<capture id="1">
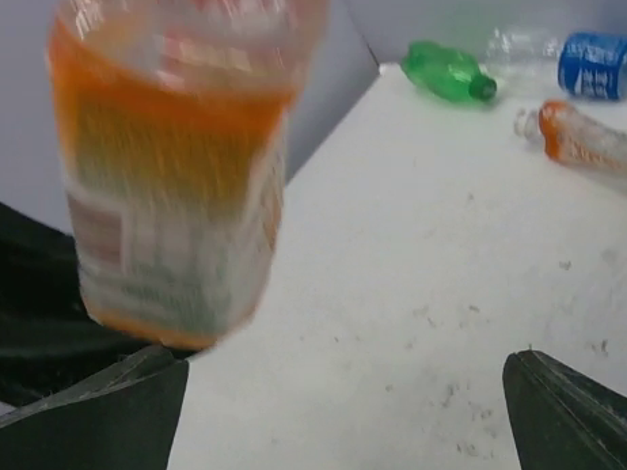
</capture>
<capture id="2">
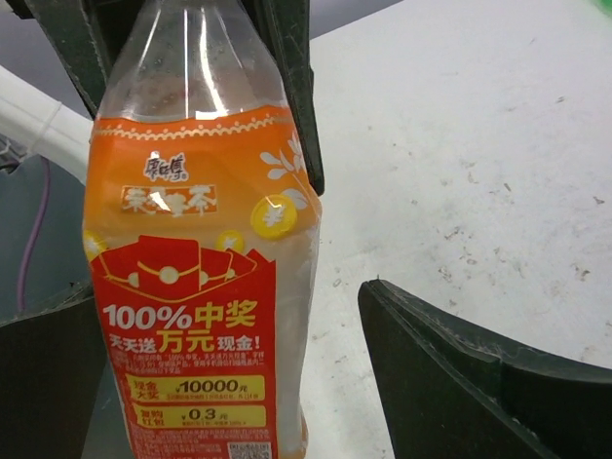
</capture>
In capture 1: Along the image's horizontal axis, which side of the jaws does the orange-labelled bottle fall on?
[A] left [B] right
A
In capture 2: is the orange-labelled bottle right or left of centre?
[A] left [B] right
A
